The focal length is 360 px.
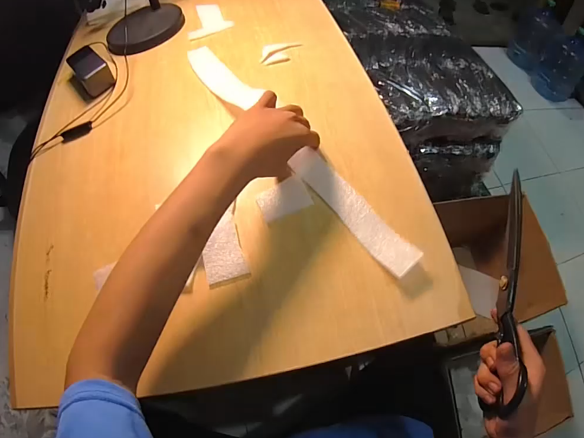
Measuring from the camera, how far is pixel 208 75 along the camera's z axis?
537 millimetres

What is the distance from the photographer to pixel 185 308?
0.37 meters

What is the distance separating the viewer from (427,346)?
697 mm

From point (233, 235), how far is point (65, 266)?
0.764ft

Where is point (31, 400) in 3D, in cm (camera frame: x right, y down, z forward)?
(-32.0, 20.6, 31.1)

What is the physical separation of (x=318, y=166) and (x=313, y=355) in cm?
23.0

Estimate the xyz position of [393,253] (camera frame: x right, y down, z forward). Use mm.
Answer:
(111, 37, 386)

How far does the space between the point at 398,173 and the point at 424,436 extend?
0.38 meters

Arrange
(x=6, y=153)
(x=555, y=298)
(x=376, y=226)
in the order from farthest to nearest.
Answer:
1. (x=6, y=153)
2. (x=555, y=298)
3. (x=376, y=226)

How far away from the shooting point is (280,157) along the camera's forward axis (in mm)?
370

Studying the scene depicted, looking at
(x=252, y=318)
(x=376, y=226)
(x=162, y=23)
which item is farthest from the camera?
(x=162, y=23)

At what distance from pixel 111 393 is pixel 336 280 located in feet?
0.83

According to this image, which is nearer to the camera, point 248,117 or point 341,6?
point 248,117

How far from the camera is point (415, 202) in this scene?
42.2 centimetres

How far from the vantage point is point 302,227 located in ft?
1.35

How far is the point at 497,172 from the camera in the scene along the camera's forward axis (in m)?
1.44

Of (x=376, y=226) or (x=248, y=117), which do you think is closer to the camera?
(x=248, y=117)

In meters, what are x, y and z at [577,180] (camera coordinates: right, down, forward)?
(1.509, -0.251, 1.485)

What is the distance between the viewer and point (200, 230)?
308 mm

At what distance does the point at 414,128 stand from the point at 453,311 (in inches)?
19.31

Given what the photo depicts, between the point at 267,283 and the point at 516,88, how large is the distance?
6.875ft

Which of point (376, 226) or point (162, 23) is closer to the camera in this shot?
point (376, 226)

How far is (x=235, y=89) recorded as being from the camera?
512 mm
